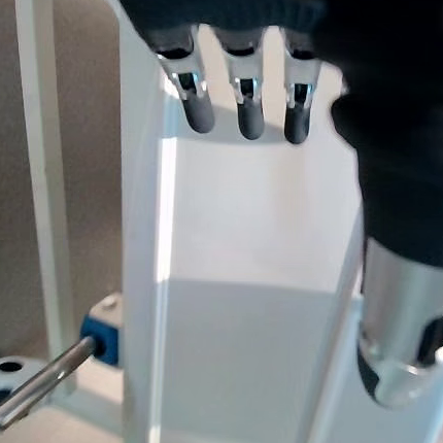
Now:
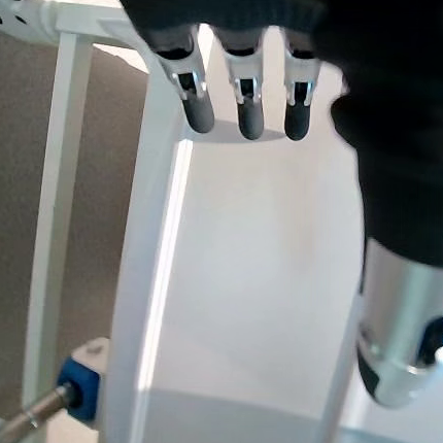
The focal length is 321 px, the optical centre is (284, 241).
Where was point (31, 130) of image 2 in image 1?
[4, 83]
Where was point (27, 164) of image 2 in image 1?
[7, 121]
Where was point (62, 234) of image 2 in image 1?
[57, 195]
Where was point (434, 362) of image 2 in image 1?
on the gripper
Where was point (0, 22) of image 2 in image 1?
out of view
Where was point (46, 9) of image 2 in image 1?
out of view
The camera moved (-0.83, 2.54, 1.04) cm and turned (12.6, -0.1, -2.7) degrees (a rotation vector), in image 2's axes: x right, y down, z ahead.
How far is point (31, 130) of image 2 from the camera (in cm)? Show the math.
In image 1: (4, 83)
Lens distortion: small
Without the rotation = (4, 83) rotated by (-12.6, 0.1, 2.7) degrees = (33, 152)
Disparity in y = 152 - 130 = 22 px
Pixels from centre = 152 - 241 = -89 px
Depth = (focal length * move down - pixels from centre * move ahead) / disparity = (321 * 2.54 - (-89) * 1.04) / 22 = (815.34 - (-92.56)) / 22 = 907.9 / 22 = 41.3 cm
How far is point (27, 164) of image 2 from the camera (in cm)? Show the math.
In image 1: (7, 121)
Lens distortion: small
Without the rotation = (7, 121) rotated by (-12.6, 0.1, 2.7) degrees = (28, 185)
Disparity in y = 185 - 164 = 21 px
Pixels from centre = 185 - 241 = -56 px
Depth = (focal length * move down - pixels from centre * move ahead) / disparity = (321 * 2.54 - (-56) * 1.04) / 21 = (815.34 - (-58.24)) / 21 = 873.58 / 21 = 41.6 cm
